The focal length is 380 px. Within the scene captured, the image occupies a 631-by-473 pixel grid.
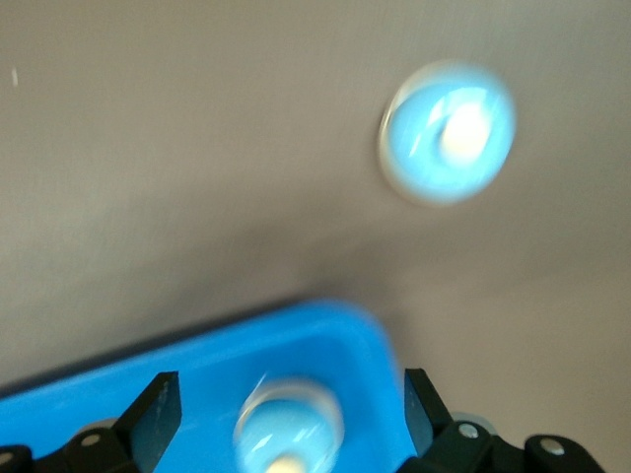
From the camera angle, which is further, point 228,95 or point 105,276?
point 105,276

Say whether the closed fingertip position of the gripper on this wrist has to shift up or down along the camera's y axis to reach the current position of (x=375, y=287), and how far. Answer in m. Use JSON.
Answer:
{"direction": "up", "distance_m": 0.031}

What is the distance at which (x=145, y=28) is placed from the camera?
7.69 inches

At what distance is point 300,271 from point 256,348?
5.5 cm

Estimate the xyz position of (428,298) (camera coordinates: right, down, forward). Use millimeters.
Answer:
(66, 36, 227)

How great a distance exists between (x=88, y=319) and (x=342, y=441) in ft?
0.59

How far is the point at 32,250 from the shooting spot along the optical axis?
224 mm

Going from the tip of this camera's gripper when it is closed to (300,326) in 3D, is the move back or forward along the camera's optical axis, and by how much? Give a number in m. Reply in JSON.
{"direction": "forward", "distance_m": 0.034}

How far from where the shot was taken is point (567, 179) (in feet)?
0.69

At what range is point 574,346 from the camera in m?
0.23

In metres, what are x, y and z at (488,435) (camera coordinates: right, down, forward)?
(0.046, 0.054, 0.103)

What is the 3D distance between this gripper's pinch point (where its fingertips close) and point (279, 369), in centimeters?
7.6

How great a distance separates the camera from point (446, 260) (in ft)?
0.73

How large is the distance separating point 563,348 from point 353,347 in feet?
0.45

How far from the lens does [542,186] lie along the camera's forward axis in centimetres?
21.1

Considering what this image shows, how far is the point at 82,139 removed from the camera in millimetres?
209

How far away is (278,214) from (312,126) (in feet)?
0.17

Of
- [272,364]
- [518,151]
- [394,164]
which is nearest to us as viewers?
[394,164]

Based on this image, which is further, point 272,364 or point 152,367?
point 272,364

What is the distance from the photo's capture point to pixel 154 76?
0.659ft

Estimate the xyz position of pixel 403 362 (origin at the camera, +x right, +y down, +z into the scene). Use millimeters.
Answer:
(54, 77, 237)

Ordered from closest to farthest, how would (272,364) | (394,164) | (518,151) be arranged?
1. (394,164)
2. (518,151)
3. (272,364)

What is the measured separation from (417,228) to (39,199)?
0.22 metres

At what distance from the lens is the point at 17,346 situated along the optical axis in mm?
239

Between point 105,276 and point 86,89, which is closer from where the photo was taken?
point 86,89

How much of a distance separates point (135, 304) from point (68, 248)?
0.166 ft

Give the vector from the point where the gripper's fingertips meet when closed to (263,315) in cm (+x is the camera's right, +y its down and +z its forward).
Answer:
(-2.2, -1.3, 6.8)
